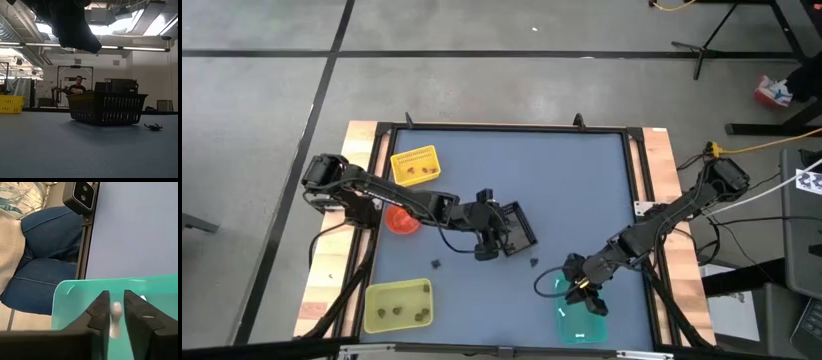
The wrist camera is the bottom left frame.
[INFO] gripper approach offset of the teal container at column 161, row 298 (centimeters): 7
[INFO] L/R of the teal container at column 161, row 298 w.r.t. gripper: right
